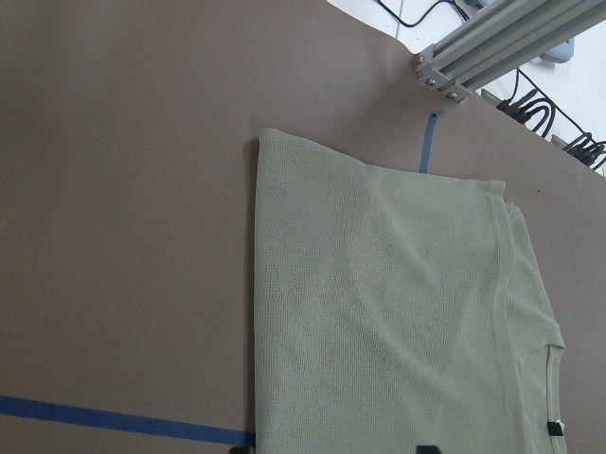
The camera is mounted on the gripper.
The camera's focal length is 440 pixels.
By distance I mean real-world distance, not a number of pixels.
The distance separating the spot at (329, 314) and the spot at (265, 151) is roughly 5.8 in.
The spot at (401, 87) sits 18.3 in from the camera.
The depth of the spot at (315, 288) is 14.6 in.
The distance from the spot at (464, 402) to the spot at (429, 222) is 7.0 in.
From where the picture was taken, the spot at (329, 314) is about 14.7 in away.
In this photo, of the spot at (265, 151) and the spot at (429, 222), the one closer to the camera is the spot at (265, 151).
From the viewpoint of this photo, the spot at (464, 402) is 16.7 in away.
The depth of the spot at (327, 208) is 15.4 in.
